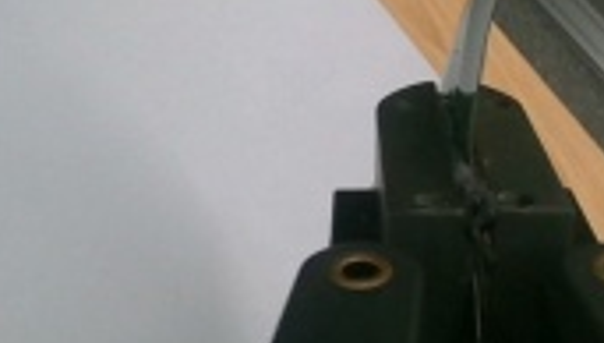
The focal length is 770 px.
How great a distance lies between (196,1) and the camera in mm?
397

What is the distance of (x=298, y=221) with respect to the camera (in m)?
0.341

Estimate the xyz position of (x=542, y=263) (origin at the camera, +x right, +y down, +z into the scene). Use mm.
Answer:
(25, 10, 79)

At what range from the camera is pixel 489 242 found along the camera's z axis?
7.9cm

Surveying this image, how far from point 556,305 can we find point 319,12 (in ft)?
1.117

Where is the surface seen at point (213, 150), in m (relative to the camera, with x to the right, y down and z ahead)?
(-0.039, -0.010, 0.355)

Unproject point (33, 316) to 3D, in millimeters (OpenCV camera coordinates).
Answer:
(-103, 55, 315)

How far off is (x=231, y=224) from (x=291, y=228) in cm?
2.6

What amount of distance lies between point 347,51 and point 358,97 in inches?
1.10

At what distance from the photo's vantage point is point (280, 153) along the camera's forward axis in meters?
0.357

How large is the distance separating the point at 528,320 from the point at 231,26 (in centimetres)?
32.8

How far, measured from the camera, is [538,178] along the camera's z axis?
0.084m

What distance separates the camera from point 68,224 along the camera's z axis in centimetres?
33.4

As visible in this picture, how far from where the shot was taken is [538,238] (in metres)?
0.078

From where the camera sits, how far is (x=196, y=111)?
0.365 metres

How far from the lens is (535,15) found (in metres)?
1.232

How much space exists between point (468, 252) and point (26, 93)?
0.319 meters

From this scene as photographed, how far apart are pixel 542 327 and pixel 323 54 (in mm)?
316
